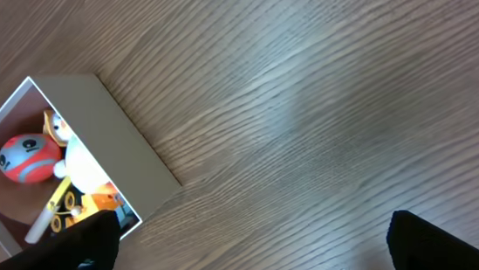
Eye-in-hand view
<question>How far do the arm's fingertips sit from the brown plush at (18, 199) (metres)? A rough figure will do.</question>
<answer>0.38 metres.</answer>
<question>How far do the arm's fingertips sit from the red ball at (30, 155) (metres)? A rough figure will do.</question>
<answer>0.33 metres.</answer>
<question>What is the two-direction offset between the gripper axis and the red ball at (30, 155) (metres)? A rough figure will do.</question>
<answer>0.25 metres left and 0.10 metres down.</answer>
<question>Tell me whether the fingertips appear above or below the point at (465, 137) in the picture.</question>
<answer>Below.</answer>
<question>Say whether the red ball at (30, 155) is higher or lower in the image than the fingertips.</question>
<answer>Higher.</answer>
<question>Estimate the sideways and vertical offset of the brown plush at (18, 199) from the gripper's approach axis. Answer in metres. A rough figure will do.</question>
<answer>0.28 metres left and 0.16 metres down.</answer>
